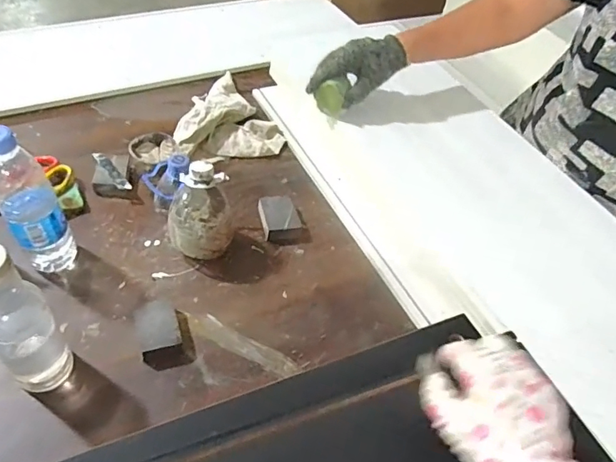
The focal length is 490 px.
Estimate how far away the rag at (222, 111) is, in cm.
87.5
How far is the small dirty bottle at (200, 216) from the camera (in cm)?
66.5
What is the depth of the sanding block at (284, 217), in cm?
74.3
